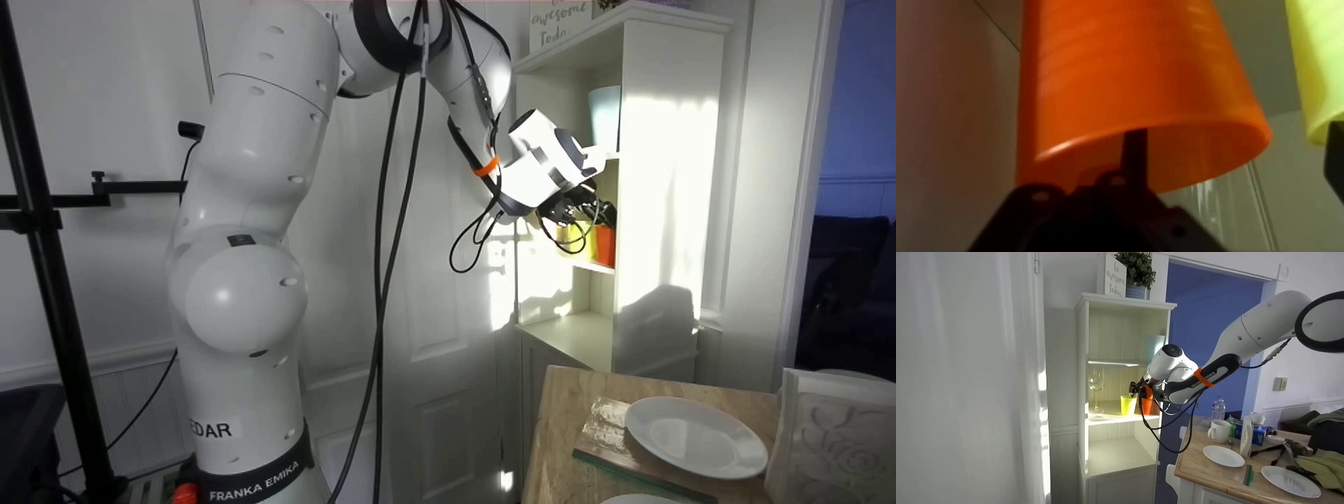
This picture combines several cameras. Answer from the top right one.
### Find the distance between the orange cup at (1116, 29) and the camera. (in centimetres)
Depth: 12.5 cm.

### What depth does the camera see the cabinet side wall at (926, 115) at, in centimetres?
14.0 cm from the camera.

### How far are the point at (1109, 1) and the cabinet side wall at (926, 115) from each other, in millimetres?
Roughly 61 mm in a straight line.

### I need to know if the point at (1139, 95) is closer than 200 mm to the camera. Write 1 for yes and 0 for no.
1

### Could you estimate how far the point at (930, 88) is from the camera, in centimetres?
Estimated at 14.5 cm.

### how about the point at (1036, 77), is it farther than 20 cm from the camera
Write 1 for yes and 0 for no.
0

